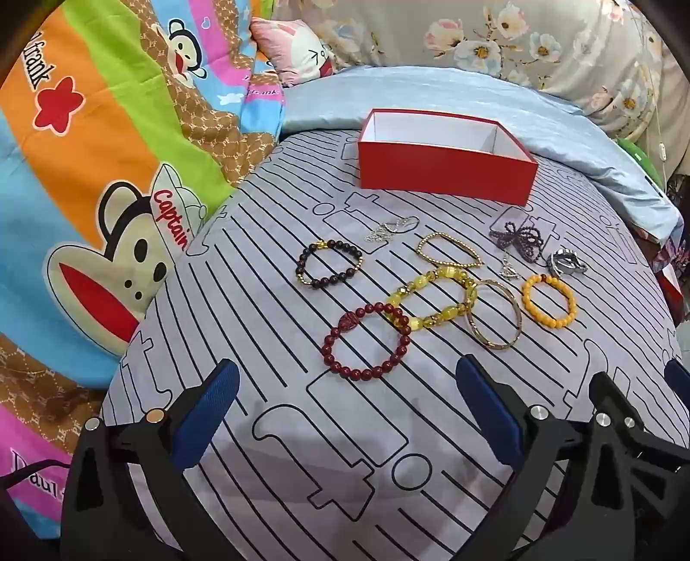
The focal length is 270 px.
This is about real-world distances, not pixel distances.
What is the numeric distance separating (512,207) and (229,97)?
0.60 metres

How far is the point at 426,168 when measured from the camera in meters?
0.29

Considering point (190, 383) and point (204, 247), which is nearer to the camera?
point (190, 383)

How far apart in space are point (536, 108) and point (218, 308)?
3.708ft

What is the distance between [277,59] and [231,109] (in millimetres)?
532

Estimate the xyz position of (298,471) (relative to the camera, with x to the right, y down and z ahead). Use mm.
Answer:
(-31, 124, 138)

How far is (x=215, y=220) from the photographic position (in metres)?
0.31

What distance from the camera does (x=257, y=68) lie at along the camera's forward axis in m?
0.64

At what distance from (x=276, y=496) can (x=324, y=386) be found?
0.09 meters

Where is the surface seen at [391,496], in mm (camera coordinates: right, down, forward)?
(29, 136, 124)

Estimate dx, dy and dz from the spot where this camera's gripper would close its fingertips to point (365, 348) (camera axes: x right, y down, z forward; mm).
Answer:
(16, 16, 64)

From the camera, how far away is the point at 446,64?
0.84m

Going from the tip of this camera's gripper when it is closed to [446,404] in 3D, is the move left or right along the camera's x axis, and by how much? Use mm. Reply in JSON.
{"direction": "right", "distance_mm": 70}

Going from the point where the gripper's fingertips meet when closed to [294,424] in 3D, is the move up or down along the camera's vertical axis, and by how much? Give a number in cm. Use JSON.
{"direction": "down", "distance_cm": 6.4}

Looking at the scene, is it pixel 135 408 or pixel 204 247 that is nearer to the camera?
pixel 135 408

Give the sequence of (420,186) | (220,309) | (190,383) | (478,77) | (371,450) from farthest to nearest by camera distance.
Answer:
1. (478,77)
2. (420,186)
3. (220,309)
4. (190,383)
5. (371,450)

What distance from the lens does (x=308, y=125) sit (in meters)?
0.48

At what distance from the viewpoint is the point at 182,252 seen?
0.30 meters

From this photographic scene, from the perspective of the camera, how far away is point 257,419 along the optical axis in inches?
6.41

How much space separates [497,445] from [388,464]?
0.10 meters

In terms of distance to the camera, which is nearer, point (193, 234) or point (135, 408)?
point (135, 408)

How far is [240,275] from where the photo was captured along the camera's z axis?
251mm

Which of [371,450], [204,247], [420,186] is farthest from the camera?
[420,186]

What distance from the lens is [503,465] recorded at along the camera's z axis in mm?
123

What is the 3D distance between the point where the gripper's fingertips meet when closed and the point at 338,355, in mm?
66

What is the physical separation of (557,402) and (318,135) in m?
0.56

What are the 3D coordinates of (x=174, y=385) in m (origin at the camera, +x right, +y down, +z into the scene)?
(-0.144, 0.089, 0.178)
